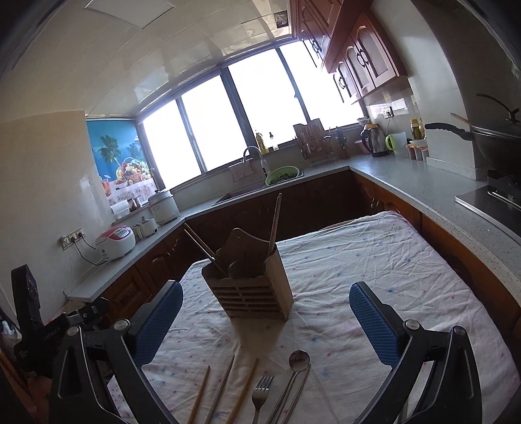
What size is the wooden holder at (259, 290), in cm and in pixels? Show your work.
Actual span ≈ 18.8 cm
Edge pixels: (230, 233), (259, 318)
Span in the image = √((259 - 230)² + (318 - 233)²) = 90 px
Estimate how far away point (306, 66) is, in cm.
168.6
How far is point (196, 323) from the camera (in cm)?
43.7
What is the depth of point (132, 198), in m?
1.814
